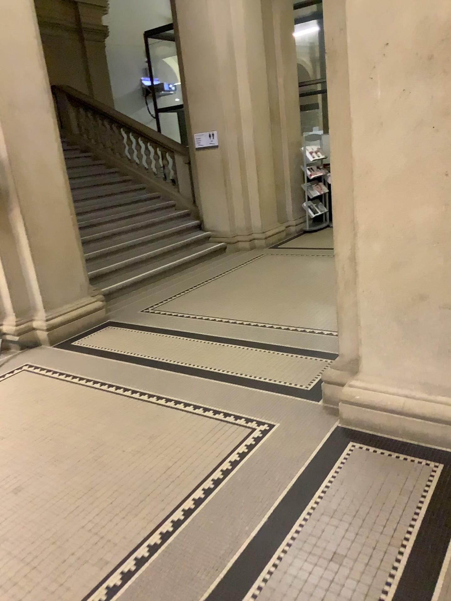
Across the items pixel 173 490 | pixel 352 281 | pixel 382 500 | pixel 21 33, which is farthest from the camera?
pixel 21 33

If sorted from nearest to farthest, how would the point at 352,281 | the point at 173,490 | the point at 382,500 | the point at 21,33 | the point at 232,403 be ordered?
the point at 382,500 < the point at 173,490 < the point at 352,281 < the point at 232,403 < the point at 21,33

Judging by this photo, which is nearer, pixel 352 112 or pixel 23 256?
pixel 352 112

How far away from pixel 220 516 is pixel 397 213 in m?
1.65

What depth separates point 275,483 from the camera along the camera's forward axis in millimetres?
2418

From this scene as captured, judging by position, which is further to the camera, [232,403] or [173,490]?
[232,403]

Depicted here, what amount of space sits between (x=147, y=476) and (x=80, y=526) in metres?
0.42

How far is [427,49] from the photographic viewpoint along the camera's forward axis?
2.15 metres

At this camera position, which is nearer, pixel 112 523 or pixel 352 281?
pixel 112 523

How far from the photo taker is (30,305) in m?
4.69

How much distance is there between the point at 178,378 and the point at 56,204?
2.17m

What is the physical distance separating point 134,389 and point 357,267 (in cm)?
185

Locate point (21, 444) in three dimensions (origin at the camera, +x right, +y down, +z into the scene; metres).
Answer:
(-1.24, 0.91, 3.04)

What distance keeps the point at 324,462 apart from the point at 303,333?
1771 mm

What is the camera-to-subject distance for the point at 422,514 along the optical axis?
212 cm

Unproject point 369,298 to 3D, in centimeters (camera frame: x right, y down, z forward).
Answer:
(77, 2, 266)

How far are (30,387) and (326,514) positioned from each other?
254 cm

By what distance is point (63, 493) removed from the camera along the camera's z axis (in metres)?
2.54

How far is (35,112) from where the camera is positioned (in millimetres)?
4434

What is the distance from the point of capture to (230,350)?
4.13 m

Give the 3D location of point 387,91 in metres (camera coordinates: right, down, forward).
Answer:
(0.75, -0.93, 2.29)

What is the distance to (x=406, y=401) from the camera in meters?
2.64

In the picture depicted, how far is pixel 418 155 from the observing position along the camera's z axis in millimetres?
2301
